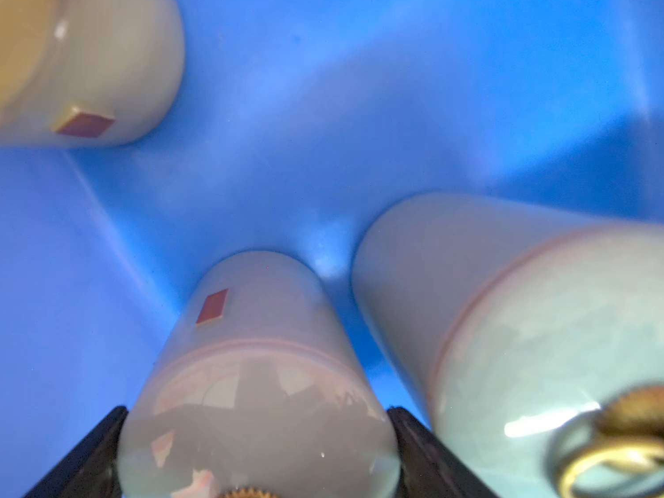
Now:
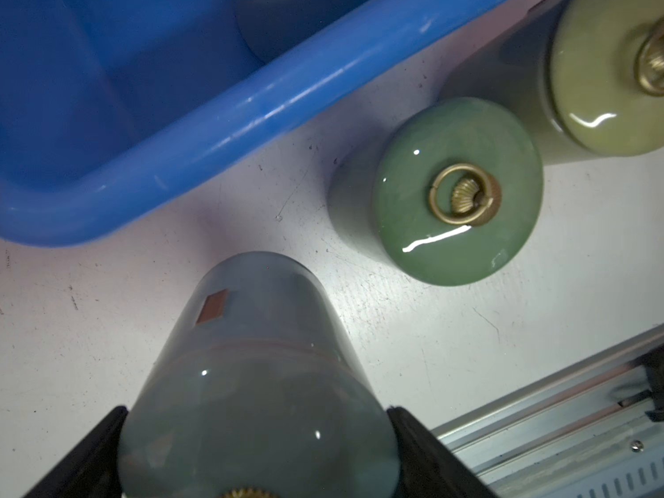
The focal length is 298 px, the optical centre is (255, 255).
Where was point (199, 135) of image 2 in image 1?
moved
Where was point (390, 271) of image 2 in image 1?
out of view
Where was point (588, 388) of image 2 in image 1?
out of view
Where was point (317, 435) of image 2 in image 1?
moved
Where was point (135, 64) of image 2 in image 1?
hidden
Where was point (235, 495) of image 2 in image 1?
moved
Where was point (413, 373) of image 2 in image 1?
out of view
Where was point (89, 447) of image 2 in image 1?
on the gripper
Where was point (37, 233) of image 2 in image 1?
moved
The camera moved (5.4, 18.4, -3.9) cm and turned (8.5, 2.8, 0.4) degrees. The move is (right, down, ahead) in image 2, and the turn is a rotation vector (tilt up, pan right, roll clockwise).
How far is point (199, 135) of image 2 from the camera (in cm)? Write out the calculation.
Same point in image 1: it moved, so can't triangulate
Depth ~ 8.8 cm
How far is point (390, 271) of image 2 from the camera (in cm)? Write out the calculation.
Same point in image 1: out of view, so can't triangulate
Depth ~ 22.6 cm
